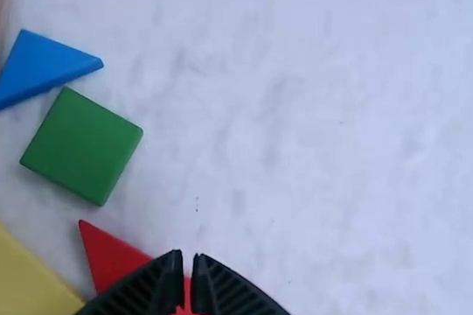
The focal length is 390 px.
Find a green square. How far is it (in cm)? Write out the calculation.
Position in the image: (81, 148)
Endpoints: (42, 124), (123, 169)
Size in pixels = sqrt((123 - 42)**2 + (169 - 124)**2) = 93 px
Physical size ~ 3.6 cm
Depth = focal length * physical size / size in pixels = 390 * 3.6 / 93 = 15.1 cm
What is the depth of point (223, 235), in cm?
16.7
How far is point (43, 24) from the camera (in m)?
0.17
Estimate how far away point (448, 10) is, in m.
0.18
